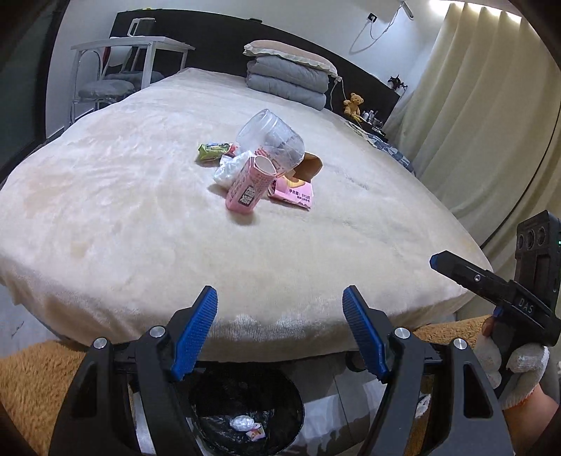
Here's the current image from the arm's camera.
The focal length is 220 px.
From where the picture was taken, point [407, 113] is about 161 centimeters away.
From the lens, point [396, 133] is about 182 centimeters away.
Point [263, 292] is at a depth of 19 centimeters.
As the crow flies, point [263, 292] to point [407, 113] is 227 centimeters.
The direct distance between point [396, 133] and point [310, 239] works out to 219 centimeters.
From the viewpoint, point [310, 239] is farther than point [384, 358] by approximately 20 centimeters.
